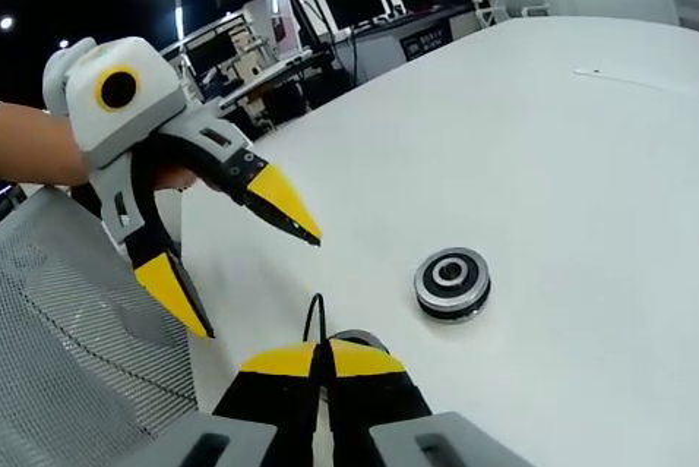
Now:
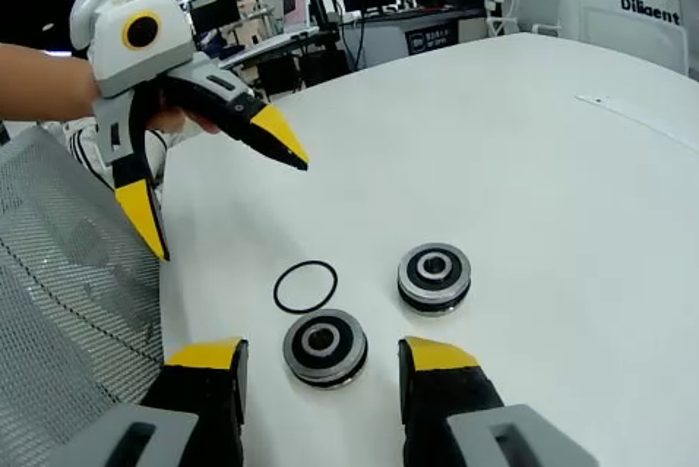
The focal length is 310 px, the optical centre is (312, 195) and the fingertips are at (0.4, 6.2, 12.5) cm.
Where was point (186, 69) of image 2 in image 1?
[179, 122]
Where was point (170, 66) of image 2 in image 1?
[161, 121]
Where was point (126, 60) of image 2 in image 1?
[108, 125]
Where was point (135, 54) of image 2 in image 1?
[116, 117]
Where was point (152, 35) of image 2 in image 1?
[132, 92]
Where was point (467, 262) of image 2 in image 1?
[483, 263]
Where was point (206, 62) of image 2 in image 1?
[201, 110]
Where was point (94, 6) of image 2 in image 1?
[65, 68]
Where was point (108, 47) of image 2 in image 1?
[85, 113]
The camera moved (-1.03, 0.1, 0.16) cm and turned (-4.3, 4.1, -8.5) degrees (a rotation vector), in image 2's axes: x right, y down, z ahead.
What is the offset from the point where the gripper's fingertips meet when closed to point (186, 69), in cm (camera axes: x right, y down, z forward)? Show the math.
Same point in image 1: (179, 122)
Lens distortion: too large to triangulate
Depth by eye ≈ 20.3 cm
Right of the camera ≈ -9.4 cm
Down from the camera ≈ -9.3 cm
Offset = (right, down, depth) - fingertips = (-9.4, -9.3, 20.3) - (0.4, 6.2, 12.5) = (-9.8, -15.5, 7.8) cm
Would closing now pinch that exact spot? no
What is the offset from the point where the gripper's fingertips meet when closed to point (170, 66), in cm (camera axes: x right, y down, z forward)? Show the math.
Same point in image 1: (161, 121)
Lens distortion: too large to triangulate
Depth by eye ≈ 19.7 cm
Right of the camera ≈ -10.5 cm
Down from the camera ≈ -9.5 cm
Offset = (right, down, depth) - fingertips = (-10.5, -9.5, 19.7) - (0.4, 6.2, 12.5) = (-10.9, -15.7, 7.2) cm
Would closing now pinch that exact spot? no
